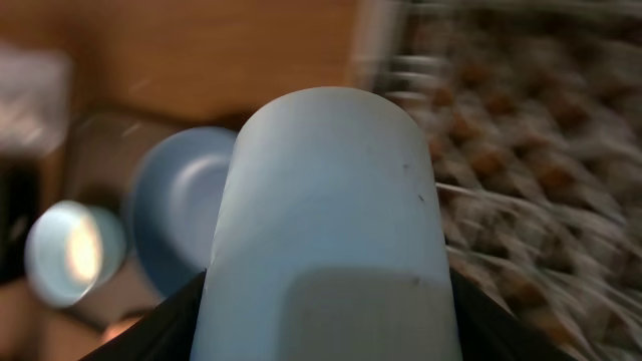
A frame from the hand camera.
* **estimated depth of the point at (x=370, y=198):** 8.2 cm
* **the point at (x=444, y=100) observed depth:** 30.3 cm
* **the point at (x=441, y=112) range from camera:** 30.3 cm
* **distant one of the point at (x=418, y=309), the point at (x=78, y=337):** The point at (x=78, y=337)
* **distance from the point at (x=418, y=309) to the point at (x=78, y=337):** 56.3 cm
